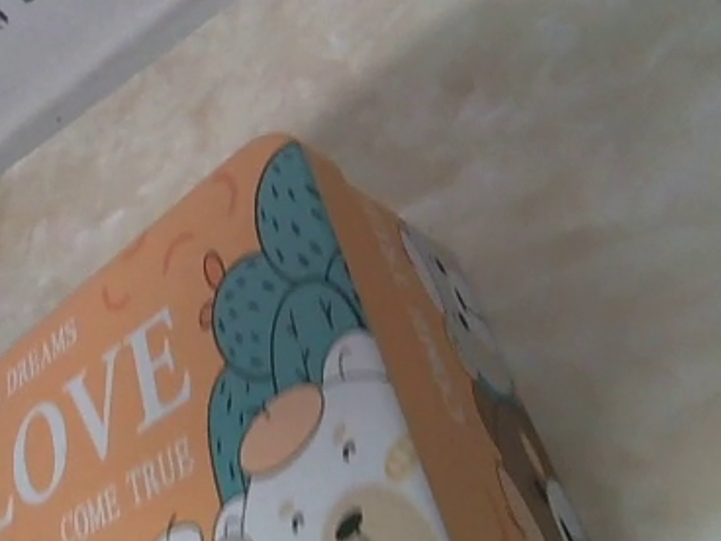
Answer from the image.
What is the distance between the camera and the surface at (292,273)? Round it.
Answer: Approximately 15cm.
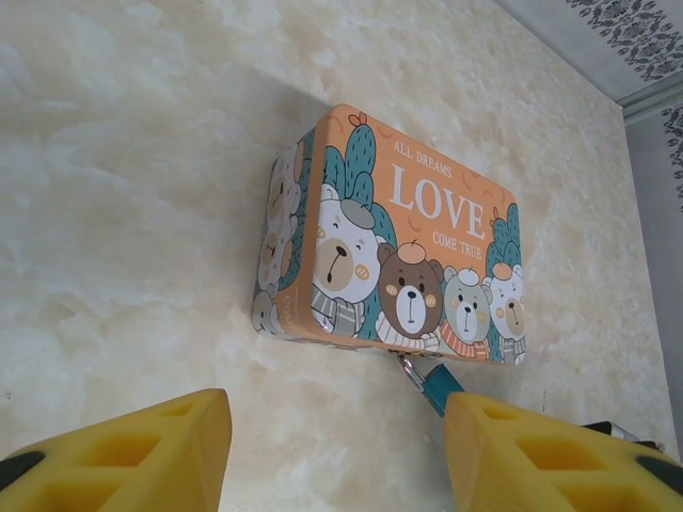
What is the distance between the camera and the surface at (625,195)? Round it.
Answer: Approximately 65cm.
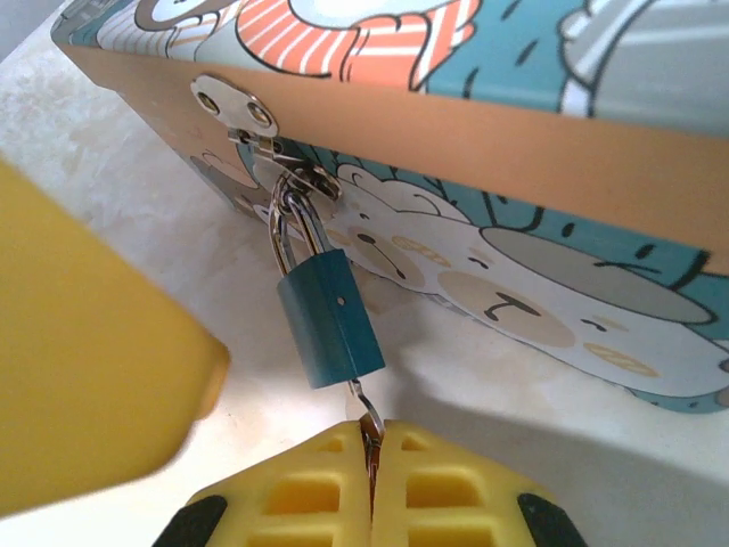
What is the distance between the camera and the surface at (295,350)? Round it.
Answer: Approximately 13cm.
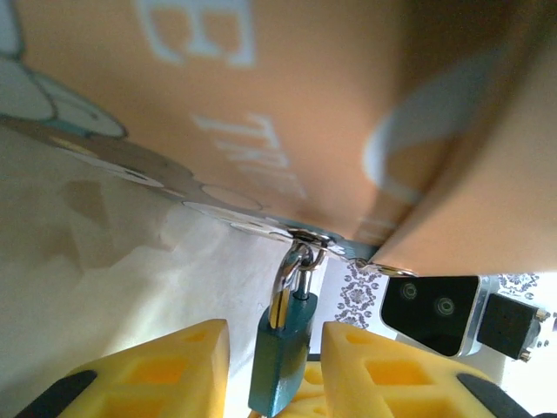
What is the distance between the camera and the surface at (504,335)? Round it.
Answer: Approximately 14cm.
